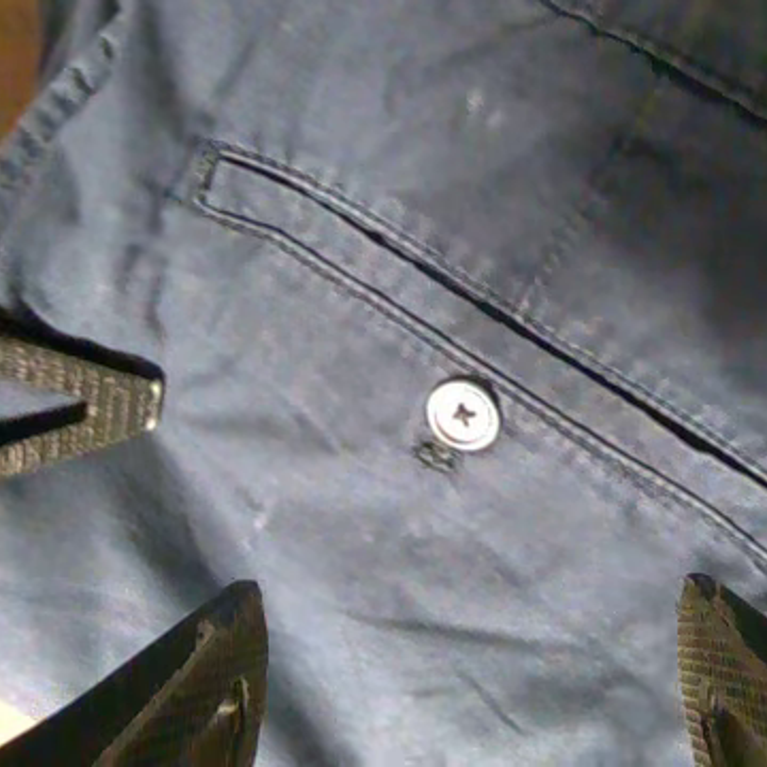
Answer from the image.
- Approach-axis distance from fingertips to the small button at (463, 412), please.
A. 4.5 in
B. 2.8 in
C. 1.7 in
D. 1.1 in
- B. 2.8 in
